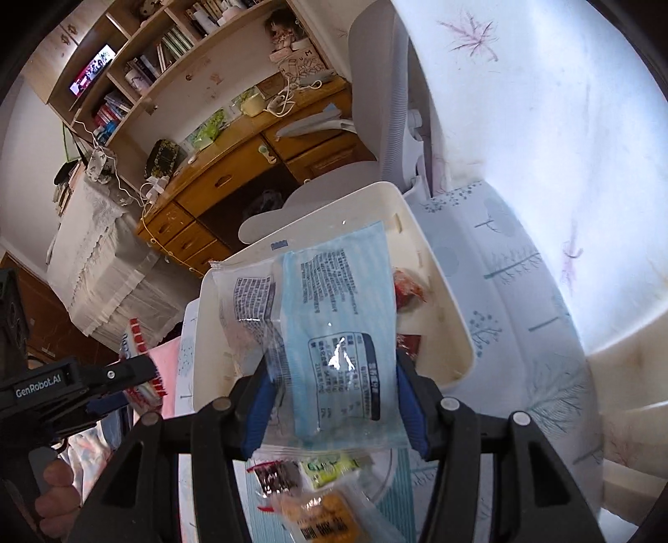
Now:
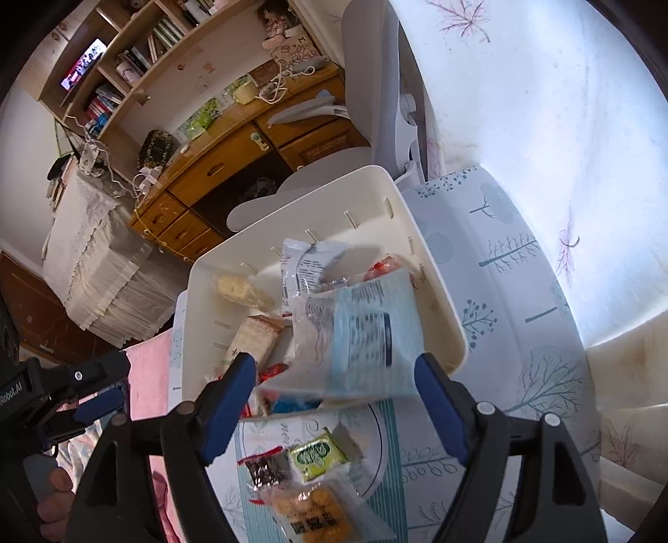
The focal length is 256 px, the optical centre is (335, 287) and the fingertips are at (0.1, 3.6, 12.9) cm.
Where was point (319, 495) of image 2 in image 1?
[329, 501]
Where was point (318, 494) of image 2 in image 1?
[328, 500]
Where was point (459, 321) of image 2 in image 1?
[467, 331]
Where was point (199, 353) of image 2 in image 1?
[210, 362]
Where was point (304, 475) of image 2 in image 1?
[315, 481]
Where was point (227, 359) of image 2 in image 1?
[237, 369]
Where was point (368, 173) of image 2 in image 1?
[379, 189]
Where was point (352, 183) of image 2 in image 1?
[363, 198]
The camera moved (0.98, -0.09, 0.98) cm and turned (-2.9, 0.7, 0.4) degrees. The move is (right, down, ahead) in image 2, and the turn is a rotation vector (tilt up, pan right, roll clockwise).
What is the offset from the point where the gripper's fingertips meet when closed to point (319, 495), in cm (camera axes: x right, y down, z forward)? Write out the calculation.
Match in image 1: (329, 501)
Lens distortion: too large to triangulate
Estimated depth: about 18.5 cm
Right of the camera: about -1.5 cm
Down from the camera: about 20.0 cm
From the fingertips = (right, down, depth) - fingertips = (-1.5, 20.0, 18.5) - (0.1, 3.6, 12.9) = (-1.6, 16.4, 5.6) cm
Would closing now pinch that exact spot? no
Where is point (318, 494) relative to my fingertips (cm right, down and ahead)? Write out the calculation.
Match in image 1: (328, 500)
Lens distortion: too large to triangulate
Estimated depth: about 18.6 cm
Right of the camera: about -1.6 cm
Down from the camera: about 19.9 cm
From the fingertips = (right, down, depth) - fingertips = (-1.6, 19.9, 18.6) - (0.1, 3.6, 12.9) = (-1.7, 16.3, 5.7) cm
Would closing now pinch that exact spot? no
